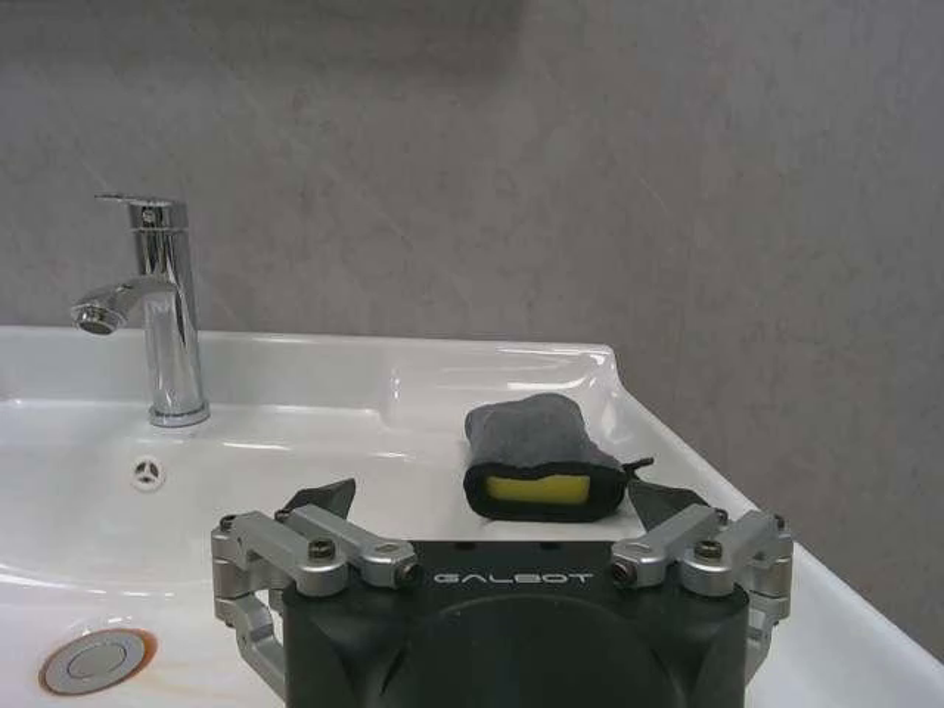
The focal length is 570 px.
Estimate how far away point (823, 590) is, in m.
0.228
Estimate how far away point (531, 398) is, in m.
0.456
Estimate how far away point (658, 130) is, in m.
0.542
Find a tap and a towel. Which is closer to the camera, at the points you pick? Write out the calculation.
Tap: at (160, 313), depth ≈ 47.2 cm
Towel: at (542, 459), depth ≈ 35.0 cm
Compare the depths: 35.0 < 47.2
Closer: towel
